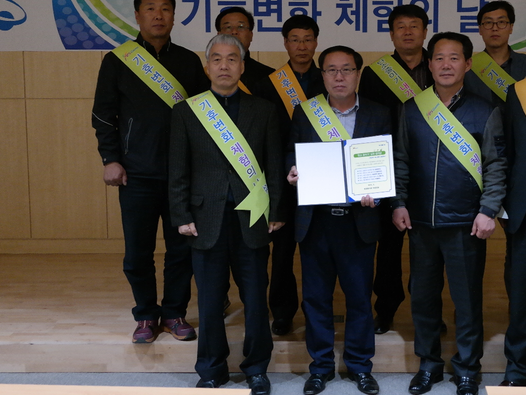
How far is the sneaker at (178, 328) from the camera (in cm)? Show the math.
Opposite edges: (161, 329), (194, 329)
Real span across the line of sight ≈ 17.6 cm
Span in the image = 194 - 161 = 33 px
Focal length ≈ 740 px
Distance = focal length * real span / span in the image = 740 * 17.6 / 33 = 394.7 cm
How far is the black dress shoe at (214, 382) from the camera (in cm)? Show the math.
Opposite edges: (195, 384), (228, 380)
Real span across the line of sight ≈ 16.3 cm
Span in the image = sqrt((228 - 195)^2 + (384 - 380)^2) = 33 px
Distance = focal length * real span / span in the image = 740 * 16.3 / 33 = 365.5 cm
